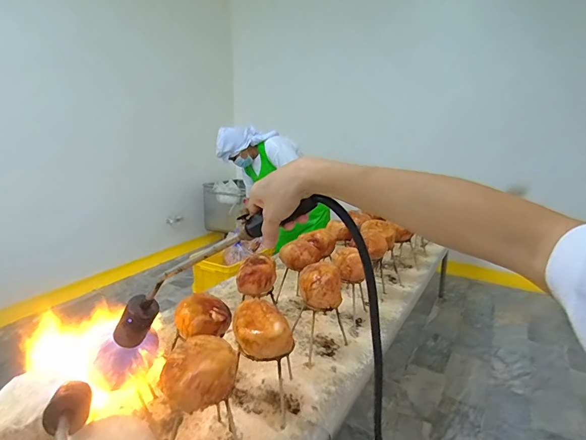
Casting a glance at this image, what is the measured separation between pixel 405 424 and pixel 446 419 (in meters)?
0.238

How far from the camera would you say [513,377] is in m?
2.220

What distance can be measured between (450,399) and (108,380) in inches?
78.56

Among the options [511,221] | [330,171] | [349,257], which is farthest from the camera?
[349,257]

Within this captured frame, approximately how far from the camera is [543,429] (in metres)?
1.850

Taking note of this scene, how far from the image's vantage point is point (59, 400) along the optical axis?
0.459 meters

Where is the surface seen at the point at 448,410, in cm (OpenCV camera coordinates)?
(84.8, 103.8, 198.4)

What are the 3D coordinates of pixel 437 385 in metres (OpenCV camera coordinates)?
(0.846, 0.970, 2.131)

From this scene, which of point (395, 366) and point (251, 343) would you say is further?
point (395, 366)

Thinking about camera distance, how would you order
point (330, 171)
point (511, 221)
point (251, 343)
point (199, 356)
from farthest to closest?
point (251, 343)
point (199, 356)
point (330, 171)
point (511, 221)

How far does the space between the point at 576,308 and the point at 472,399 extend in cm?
217.5

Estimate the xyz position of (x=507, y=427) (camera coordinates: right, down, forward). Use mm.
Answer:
(1092, 1056, 1856)

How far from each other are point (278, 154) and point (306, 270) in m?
1.448

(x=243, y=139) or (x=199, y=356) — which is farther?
(x=243, y=139)

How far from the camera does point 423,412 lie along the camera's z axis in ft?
6.501

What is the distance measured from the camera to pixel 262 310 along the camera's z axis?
0.804 meters

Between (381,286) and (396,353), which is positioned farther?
(396,353)

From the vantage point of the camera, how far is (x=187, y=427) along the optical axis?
2.510 feet

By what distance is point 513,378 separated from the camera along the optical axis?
7.281ft

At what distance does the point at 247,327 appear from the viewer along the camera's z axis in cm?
76.4

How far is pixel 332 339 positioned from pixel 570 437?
1.615m

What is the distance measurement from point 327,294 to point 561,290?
0.698 metres

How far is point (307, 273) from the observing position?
0.981 m
